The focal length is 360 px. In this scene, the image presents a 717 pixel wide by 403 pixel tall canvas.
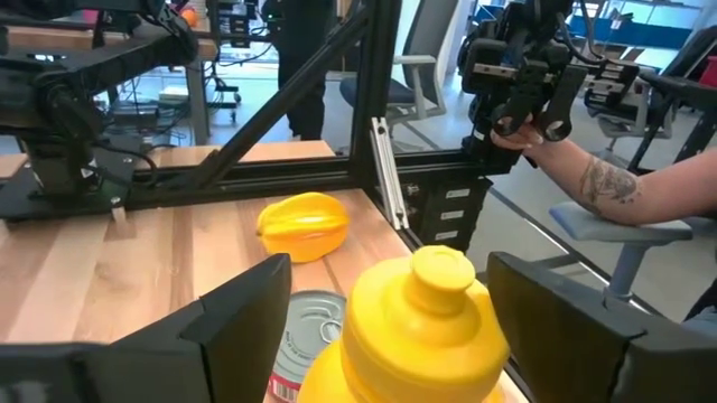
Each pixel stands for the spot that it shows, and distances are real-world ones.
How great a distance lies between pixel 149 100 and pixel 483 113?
2659mm

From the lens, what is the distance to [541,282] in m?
0.08

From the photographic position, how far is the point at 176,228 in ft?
1.34

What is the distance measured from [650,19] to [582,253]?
11.725ft

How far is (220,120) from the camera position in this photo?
294.3cm

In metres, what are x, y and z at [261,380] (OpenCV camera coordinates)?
(-0.023, 0.040, 0.082)

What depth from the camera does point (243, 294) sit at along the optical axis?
2.96 inches

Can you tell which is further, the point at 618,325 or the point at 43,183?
the point at 43,183

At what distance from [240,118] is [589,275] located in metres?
2.69

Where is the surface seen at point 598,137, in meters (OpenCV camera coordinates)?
(2.054, -0.587, 3.102)

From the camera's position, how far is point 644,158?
2517 mm

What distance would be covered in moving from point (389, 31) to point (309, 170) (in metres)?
0.22

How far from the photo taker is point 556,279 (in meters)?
0.09

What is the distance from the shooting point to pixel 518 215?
2.19 m

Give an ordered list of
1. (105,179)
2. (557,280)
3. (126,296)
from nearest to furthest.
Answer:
(557,280)
(126,296)
(105,179)

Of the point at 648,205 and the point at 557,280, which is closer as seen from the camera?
the point at 557,280

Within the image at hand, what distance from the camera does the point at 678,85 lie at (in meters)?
2.03

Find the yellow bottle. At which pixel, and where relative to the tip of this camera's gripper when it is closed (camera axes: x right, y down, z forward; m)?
(417, 334), offset (0.004, 0.014, -0.016)
